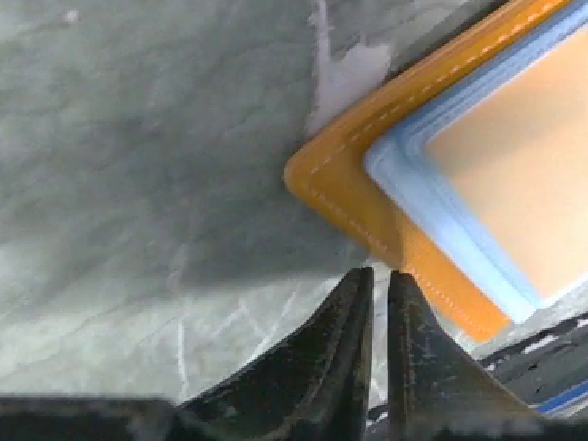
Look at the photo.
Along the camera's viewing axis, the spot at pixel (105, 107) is 103 mm out.
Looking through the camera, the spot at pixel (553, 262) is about 167 mm away.
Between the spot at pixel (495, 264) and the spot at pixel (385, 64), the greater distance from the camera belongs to the spot at pixel (495, 264).
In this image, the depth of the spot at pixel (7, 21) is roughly 89 mm.
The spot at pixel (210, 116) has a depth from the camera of 110 mm.
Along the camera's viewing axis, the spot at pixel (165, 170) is 115 mm out.
